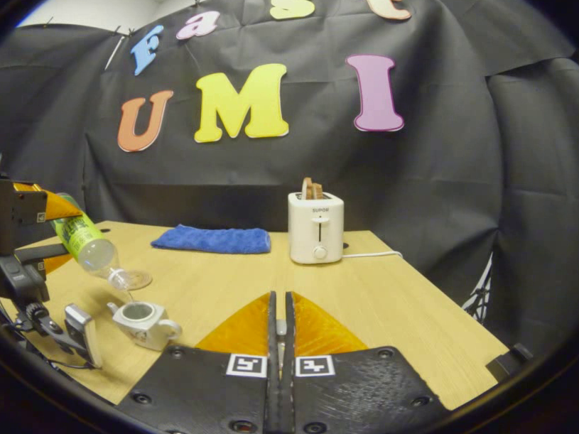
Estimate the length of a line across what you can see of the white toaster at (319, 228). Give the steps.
True span ≈ 12.6 cm
Opposite edges: (288, 228), (343, 228)
Apparent span = 343 − 288 = 55 px
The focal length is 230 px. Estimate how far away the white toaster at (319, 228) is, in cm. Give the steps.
Distance from the camera = focal length × true span / apparent span = 230 × 12.6 / 55 = 52.7 cm
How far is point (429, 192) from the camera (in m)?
0.618
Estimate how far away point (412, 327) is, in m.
0.227
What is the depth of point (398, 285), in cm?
36.0
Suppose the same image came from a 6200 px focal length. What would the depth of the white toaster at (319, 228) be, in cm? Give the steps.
Distance from the camera = focal length × true span / apparent span = 6200 × 12.6 / 55 = 1420.4 cm
